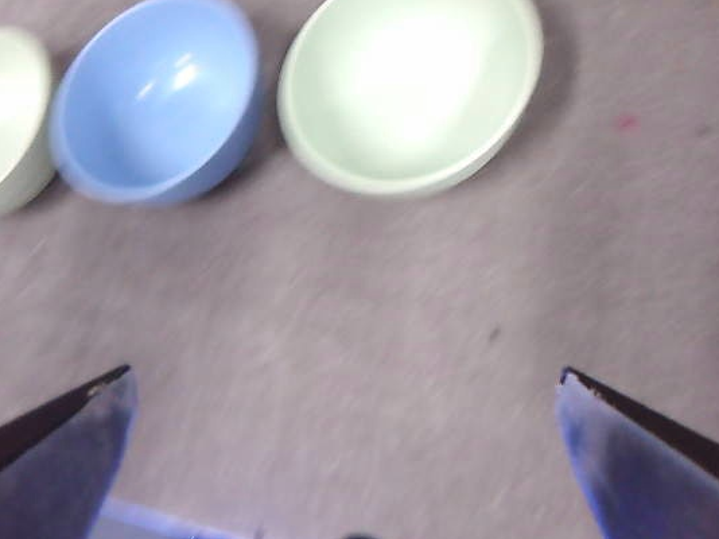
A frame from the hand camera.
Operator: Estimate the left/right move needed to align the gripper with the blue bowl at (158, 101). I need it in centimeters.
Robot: 13.4 cm to the left
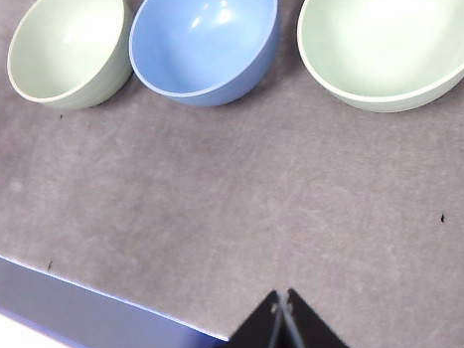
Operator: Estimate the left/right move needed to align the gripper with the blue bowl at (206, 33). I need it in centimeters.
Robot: 7.3 cm to the left
